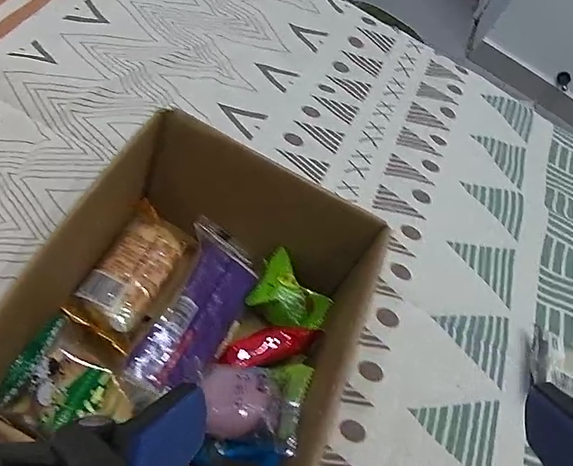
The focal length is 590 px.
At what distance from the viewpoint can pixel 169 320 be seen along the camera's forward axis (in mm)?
312

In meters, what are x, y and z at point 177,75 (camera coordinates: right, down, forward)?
(-0.099, -0.139, 0.500)

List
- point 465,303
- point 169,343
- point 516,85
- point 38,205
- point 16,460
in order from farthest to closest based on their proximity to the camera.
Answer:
point 516,85, point 465,303, point 38,205, point 169,343, point 16,460

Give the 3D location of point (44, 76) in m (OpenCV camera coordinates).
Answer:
(-0.206, -0.130, 0.449)

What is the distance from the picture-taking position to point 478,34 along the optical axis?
62.92 inches

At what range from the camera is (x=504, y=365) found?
42.3 cm

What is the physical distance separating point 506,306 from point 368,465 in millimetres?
202

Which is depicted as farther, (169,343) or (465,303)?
(465,303)

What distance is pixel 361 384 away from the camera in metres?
0.372

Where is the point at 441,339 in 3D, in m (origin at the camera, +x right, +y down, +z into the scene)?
(0.114, 0.079, 0.418)

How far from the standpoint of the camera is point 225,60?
1.764ft

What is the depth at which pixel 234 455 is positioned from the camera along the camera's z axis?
28.1 centimetres

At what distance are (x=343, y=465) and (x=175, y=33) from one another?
16.38 inches

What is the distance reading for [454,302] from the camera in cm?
44.4

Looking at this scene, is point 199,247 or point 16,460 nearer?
point 16,460

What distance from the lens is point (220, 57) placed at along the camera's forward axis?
0.535m

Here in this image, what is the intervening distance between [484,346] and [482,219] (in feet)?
0.449

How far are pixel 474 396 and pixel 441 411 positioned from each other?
0.033m

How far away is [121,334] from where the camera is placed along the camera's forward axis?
0.314m

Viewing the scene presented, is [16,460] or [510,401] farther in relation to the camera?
[510,401]

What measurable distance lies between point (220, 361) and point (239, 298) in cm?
4.2

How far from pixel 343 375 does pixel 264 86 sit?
34.2 centimetres

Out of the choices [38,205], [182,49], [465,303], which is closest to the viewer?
[38,205]
